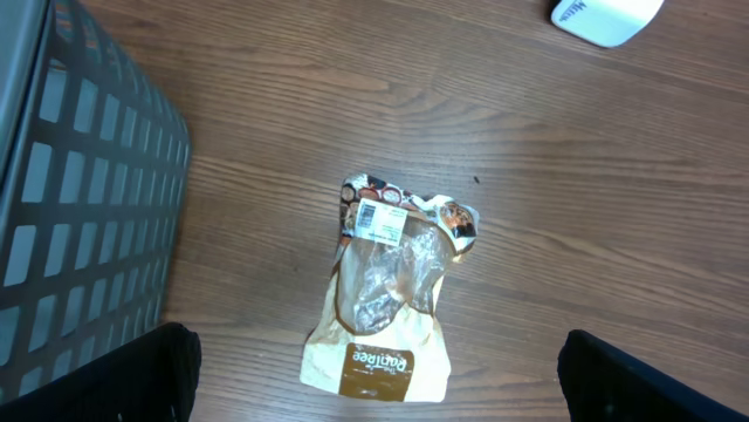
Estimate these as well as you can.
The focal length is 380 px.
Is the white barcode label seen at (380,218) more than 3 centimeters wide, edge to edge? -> Yes.
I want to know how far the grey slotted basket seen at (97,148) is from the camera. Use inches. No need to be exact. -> 8
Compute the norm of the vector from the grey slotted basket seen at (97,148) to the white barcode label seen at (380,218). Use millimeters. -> 237
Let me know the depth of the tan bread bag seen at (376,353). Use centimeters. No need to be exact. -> 37
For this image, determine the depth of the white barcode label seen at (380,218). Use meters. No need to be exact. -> 0.38
